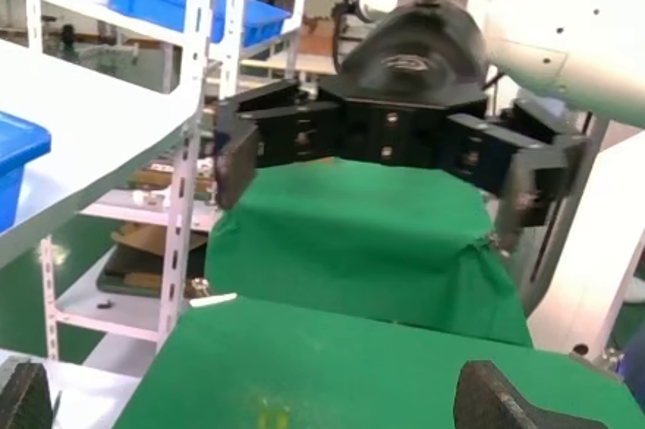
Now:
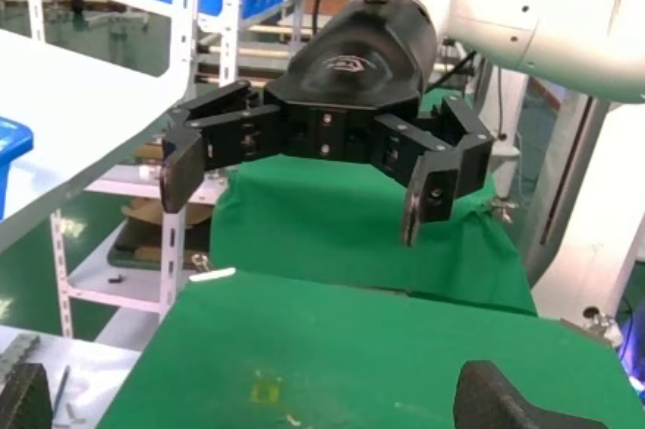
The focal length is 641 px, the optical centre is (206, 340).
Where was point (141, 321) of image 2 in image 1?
[128, 349]
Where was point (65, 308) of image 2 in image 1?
[51, 332]
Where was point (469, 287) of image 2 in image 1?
[467, 321]
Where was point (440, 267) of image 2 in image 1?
[437, 300]
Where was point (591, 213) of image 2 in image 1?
[581, 251]
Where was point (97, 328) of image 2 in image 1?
[81, 357]
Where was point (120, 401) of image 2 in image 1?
out of view
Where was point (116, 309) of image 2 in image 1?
[102, 337]
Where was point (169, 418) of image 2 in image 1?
out of view
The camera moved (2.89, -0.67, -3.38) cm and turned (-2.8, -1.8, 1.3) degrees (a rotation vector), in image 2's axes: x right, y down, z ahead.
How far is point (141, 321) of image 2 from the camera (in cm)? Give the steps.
In image 1: (128, 349)
Lens distortion: small
Corrected for the turn = (128, 349) rotated by (2.8, 1.8, -1.3) degrees = (148, 319)
Parallax in x = 148 - 141 = 7 px, too small to triangulate
Estimated depth ~ 215.0 cm
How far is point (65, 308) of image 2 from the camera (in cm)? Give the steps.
In image 1: (51, 332)
Lens distortion: small
Corrected for the turn = (51, 332) rotated by (2.8, 1.8, -1.3) degrees = (71, 304)
Parallax in x = 71 - 65 = 6 px, too small to triangulate
Estimated depth ~ 186.1 cm
